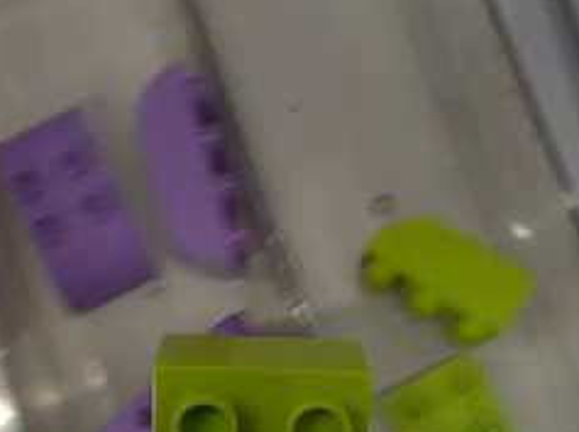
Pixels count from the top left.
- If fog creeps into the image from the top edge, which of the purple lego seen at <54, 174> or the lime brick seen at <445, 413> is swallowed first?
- The purple lego.
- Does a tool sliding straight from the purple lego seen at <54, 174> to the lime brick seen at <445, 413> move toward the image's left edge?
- No.
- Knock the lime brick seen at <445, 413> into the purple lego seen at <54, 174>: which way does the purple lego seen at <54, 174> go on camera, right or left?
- Left.
